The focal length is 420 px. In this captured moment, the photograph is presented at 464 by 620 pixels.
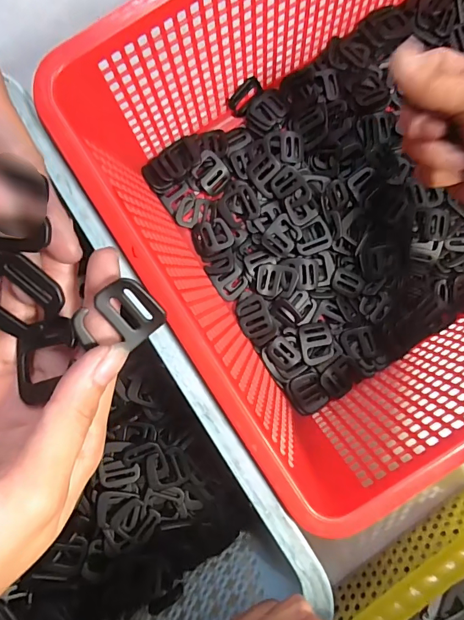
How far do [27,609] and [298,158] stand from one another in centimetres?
40.3

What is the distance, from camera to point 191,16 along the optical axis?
243 mm

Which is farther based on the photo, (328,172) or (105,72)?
(328,172)

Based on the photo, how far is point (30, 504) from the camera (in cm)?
12.7

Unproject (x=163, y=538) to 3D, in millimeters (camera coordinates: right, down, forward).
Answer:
(-51, 170, 312)

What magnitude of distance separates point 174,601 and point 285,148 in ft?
1.16

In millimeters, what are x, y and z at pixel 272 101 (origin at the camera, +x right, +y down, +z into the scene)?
(33, -168, 338)

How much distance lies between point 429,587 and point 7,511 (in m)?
0.26

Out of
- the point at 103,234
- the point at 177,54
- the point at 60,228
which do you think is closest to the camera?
the point at 60,228

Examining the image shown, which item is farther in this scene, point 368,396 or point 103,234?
point 368,396

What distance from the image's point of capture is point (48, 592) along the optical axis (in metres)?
0.31

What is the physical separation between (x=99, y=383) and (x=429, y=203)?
305 millimetres

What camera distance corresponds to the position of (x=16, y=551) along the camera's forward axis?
5.07 inches

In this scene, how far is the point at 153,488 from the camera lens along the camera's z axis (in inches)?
12.33

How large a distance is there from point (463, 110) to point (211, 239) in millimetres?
191

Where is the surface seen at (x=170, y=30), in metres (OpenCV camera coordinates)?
(-0.036, -0.162, 0.244)

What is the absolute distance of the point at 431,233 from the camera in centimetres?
33.3

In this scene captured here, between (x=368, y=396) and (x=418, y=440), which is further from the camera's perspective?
(x=368, y=396)

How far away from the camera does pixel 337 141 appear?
1.087 ft

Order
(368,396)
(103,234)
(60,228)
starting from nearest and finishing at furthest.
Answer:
1. (60,228)
2. (103,234)
3. (368,396)

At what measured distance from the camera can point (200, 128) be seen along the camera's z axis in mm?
340

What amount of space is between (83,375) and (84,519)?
0.745 ft

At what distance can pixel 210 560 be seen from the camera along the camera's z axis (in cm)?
32.3
